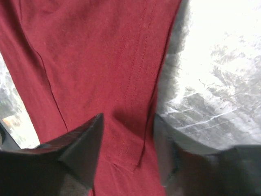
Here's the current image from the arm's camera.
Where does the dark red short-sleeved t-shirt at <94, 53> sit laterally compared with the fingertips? Left by 3.3 centimetres.
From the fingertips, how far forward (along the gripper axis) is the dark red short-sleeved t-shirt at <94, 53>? 4.9 centimetres.
